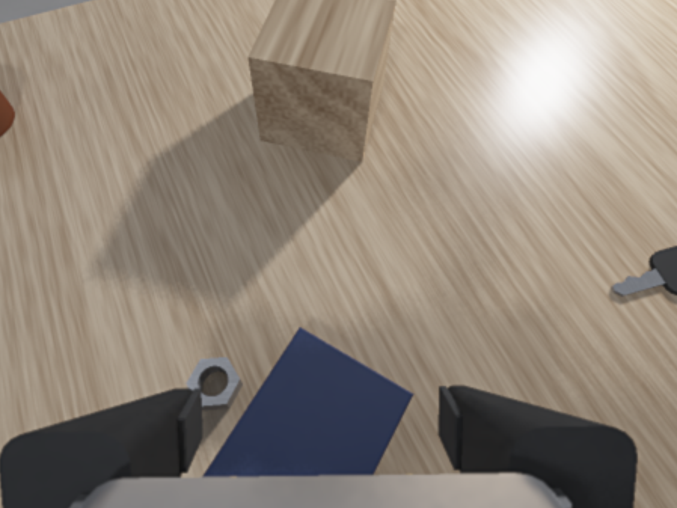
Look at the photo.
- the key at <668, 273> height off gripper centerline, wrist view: 23 mm up
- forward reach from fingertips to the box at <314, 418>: 33 mm
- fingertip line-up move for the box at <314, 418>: 2 mm left; 19 mm down
